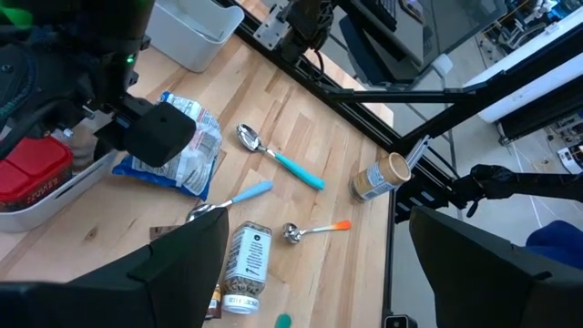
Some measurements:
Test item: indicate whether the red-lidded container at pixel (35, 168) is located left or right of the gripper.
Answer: To bring the tool in line with the red-lidded container at pixel (35, 168), nudge it left.
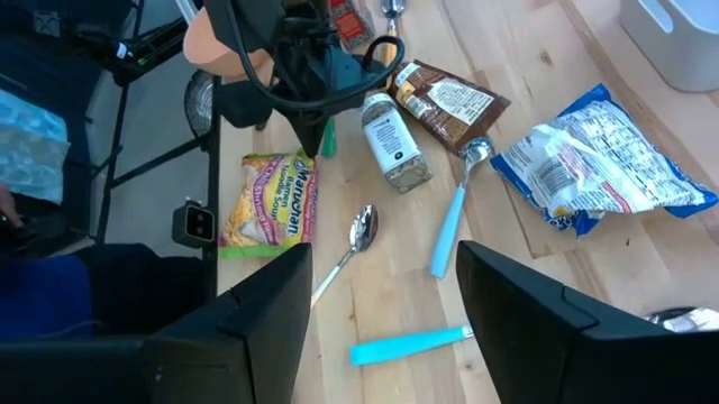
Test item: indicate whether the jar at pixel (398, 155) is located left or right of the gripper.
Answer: To bring the tool in line with the jar at pixel (398, 155), nudge it right.
